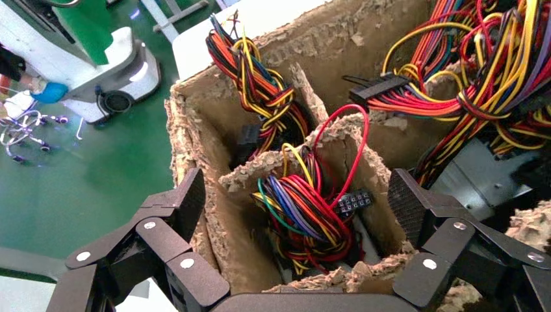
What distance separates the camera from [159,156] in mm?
1507

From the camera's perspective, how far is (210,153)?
21.7 centimetres

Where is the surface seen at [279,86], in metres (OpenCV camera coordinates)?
(0.001, -0.057, 0.223)

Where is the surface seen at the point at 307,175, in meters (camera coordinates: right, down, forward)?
(0.018, 0.010, 0.173)

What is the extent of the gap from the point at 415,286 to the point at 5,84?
2.636 metres

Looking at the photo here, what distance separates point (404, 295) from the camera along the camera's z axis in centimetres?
6.7

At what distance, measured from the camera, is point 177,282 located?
0.078 metres

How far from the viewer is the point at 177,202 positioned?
4.52 inches

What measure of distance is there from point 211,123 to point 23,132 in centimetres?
242.7

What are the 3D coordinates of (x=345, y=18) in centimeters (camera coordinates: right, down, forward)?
(5.7, -11.6, 23.4)

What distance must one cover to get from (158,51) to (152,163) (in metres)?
1.088

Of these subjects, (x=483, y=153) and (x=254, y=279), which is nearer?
(x=254, y=279)

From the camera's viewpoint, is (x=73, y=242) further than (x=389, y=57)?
Yes

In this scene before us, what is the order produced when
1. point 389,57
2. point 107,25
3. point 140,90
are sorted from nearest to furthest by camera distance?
point 389,57, point 107,25, point 140,90

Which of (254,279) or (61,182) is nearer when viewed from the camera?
(254,279)

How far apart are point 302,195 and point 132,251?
0.104 m

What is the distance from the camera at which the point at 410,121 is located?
0.612 feet

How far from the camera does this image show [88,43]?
1.209m

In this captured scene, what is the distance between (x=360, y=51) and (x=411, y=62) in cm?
4.6

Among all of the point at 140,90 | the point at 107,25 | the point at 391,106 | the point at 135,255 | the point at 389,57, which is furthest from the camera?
the point at 140,90

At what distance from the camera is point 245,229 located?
0.677ft

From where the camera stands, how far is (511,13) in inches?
5.99

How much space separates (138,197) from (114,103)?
2.424 ft
